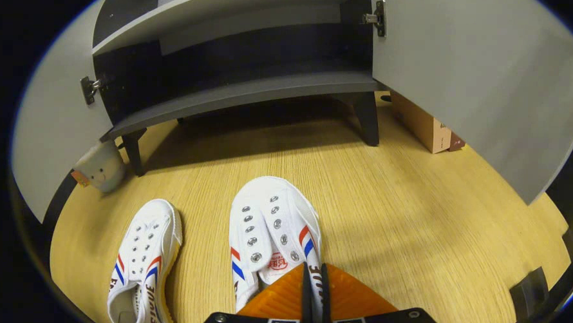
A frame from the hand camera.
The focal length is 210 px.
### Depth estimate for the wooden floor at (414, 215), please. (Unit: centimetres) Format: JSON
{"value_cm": 21.9}

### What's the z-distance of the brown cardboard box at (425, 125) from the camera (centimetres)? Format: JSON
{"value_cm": 30.5}

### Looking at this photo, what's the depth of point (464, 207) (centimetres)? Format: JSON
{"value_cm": 20.4}

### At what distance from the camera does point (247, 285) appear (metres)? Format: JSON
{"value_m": 0.119}

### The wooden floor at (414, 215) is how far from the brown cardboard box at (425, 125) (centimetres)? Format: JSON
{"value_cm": 19.9}

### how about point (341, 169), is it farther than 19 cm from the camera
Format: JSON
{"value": true}

